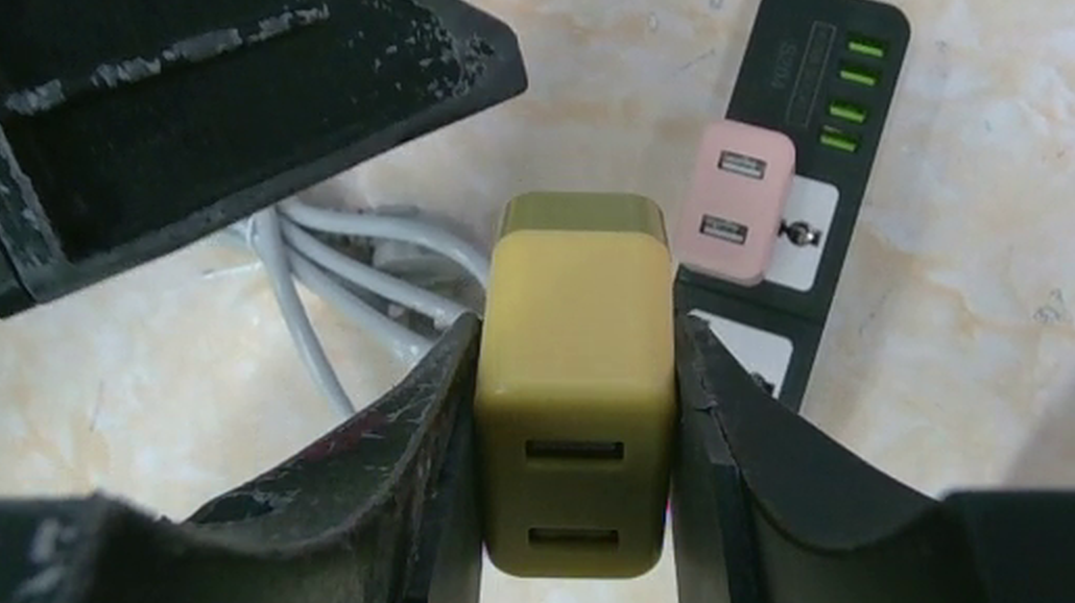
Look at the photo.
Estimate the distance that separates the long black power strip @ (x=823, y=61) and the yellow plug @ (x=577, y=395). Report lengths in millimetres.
~200 mm
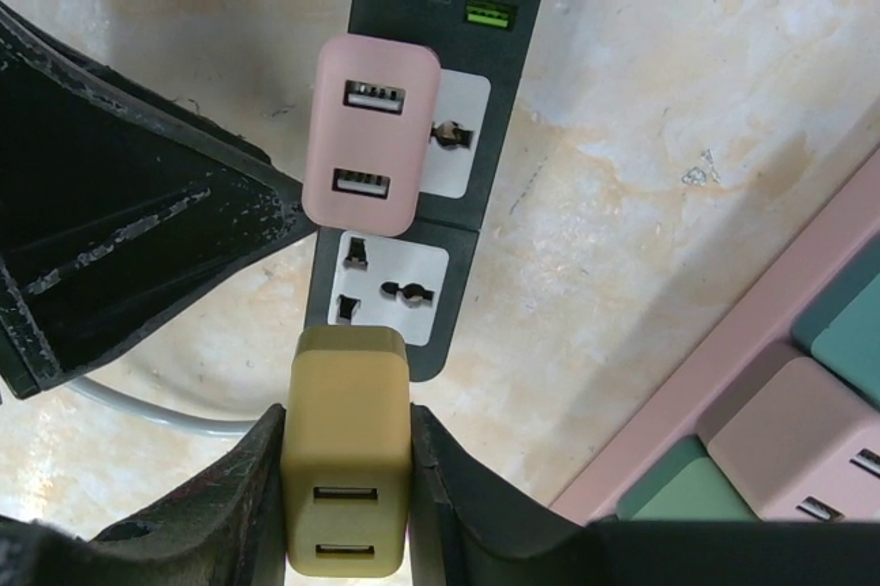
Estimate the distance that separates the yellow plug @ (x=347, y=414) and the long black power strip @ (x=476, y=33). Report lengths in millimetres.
~107 mm
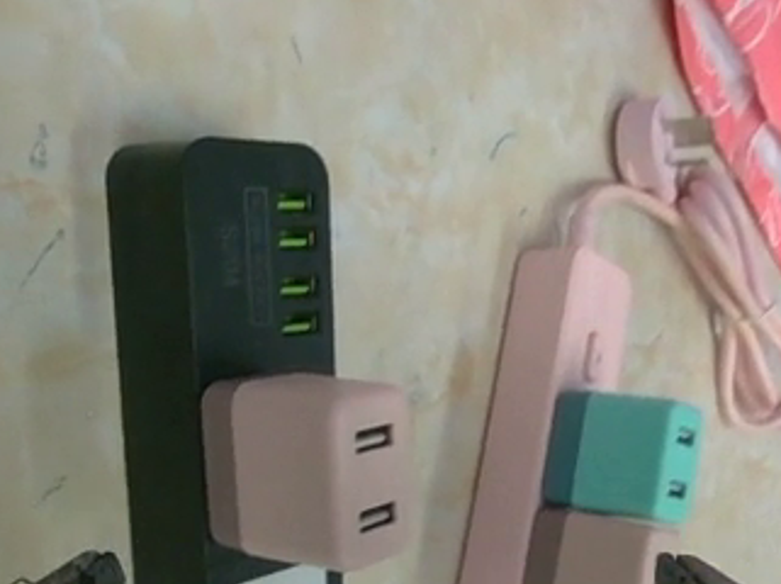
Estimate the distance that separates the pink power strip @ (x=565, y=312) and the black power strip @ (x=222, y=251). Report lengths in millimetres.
~160 mm
